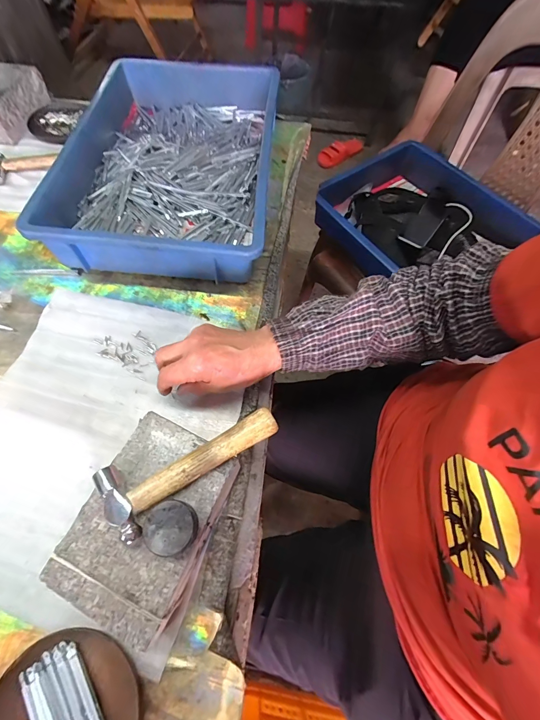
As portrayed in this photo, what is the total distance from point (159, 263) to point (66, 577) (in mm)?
339

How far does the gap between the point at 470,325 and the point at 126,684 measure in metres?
0.419

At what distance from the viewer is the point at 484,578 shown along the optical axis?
8.21 inches

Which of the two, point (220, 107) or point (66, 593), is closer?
point (66, 593)

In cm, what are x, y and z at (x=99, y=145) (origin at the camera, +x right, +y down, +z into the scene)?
(-27.6, -34.6, 51.2)

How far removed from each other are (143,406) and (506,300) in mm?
356

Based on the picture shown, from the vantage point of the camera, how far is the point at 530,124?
0.593 meters

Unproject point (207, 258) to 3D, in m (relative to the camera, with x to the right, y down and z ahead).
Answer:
(-0.076, -0.123, 0.390)

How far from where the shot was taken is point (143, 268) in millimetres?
435

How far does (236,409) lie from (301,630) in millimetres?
248

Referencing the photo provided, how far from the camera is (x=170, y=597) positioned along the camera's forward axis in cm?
24.5

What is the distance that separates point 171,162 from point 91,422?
1.422 feet

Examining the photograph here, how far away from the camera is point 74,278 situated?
0.437 m

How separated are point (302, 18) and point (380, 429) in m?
2.615

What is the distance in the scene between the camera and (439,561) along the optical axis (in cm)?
26.6

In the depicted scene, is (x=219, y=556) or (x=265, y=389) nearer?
(x=219, y=556)

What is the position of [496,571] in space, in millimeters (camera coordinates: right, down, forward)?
(136, 127, 201)

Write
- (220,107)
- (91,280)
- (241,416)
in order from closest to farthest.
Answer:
(241,416) → (91,280) → (220,107)

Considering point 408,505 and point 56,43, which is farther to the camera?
point 56,43

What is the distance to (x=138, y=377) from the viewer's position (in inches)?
15.08

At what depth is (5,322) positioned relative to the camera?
404 mm

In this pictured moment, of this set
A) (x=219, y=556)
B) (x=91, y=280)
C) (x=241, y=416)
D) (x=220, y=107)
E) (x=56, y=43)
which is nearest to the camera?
(x=219, y=556)

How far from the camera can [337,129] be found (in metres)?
1.704
